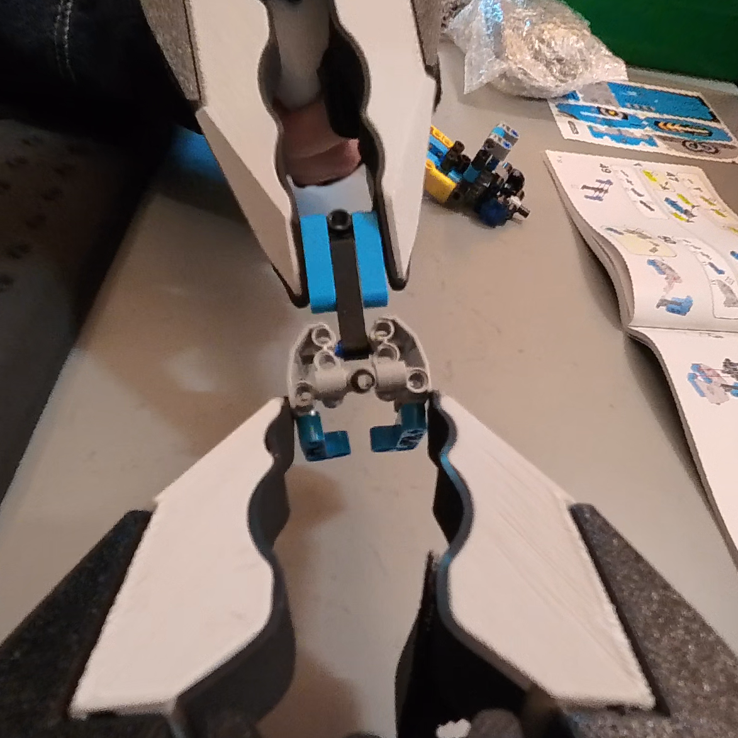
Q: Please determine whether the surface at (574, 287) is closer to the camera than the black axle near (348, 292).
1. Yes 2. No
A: 2. No
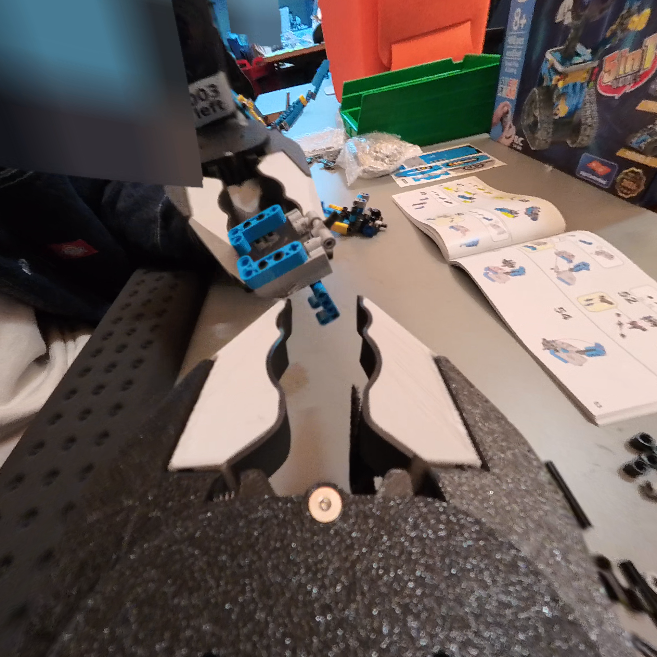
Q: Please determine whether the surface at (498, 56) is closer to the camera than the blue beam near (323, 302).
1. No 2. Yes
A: 1. No
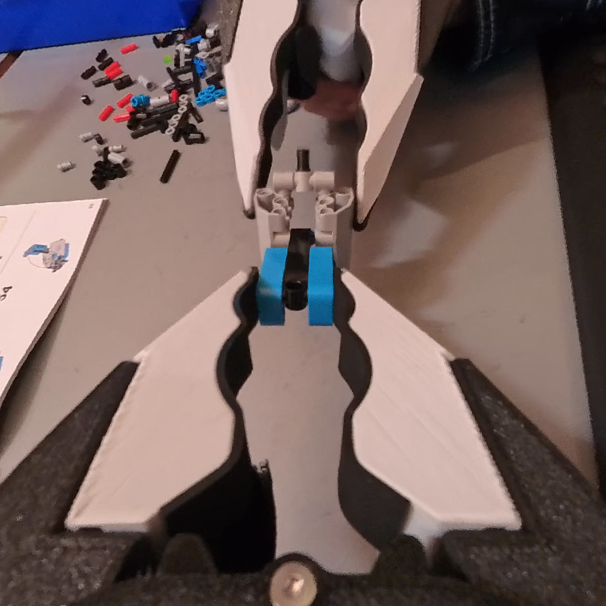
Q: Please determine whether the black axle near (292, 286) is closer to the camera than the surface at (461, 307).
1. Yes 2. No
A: 1. Yes
